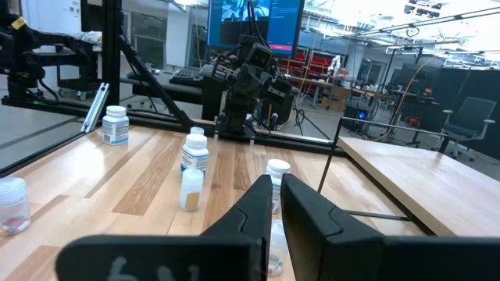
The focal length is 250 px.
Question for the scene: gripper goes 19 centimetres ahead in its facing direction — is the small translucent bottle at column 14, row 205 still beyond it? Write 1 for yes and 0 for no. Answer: 0
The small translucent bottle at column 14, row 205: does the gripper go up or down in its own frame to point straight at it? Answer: down
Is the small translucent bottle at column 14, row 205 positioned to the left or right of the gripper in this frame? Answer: left
